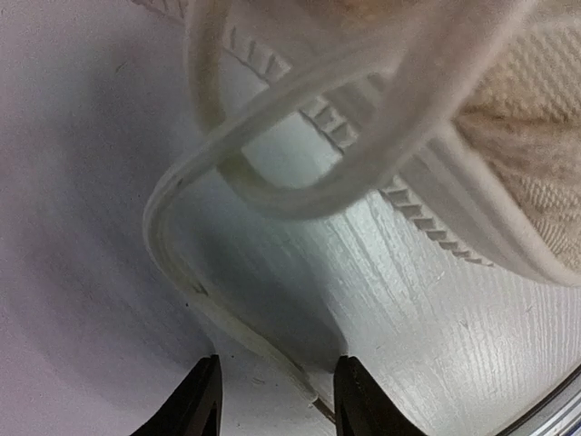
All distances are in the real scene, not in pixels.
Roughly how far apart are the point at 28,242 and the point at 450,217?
5.25 inches

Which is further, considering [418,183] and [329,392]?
[329,392]

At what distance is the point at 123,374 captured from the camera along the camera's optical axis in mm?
94

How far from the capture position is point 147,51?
0.229 ft

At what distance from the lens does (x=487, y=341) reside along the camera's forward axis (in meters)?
0.100

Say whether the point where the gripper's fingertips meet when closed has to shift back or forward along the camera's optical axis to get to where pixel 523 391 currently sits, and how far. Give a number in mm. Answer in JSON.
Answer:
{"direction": "forward", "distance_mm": 19}

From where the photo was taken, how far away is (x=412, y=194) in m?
0.079

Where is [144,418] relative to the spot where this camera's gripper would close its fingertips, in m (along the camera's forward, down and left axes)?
(0.006, 0.033, 0.057)

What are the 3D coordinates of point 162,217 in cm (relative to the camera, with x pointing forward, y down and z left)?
(8.1, 0.1, 3.3)

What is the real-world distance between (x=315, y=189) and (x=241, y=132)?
0.024 m

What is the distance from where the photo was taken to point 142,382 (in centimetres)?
9.5

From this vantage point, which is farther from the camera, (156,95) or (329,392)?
(329,392)

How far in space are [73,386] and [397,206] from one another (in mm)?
142

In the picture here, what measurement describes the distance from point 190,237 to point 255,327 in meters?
0.034

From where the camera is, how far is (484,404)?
0.363 ft

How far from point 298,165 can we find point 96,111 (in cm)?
5.9

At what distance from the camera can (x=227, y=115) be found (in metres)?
0.075

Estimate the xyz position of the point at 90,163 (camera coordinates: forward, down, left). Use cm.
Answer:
(7.6, -1.4, 5.5)

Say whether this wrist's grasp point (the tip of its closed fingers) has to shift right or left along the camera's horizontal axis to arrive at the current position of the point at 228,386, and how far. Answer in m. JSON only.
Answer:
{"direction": "left", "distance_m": 0.019}

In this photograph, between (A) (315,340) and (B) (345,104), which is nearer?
(B) (345,104)

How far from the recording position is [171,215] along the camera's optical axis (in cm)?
8.1

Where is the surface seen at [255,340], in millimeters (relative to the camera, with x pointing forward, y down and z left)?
(91, 40, 9)

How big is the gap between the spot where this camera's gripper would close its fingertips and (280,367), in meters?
0.001

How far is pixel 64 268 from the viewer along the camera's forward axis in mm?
83

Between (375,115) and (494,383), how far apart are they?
0.445ft
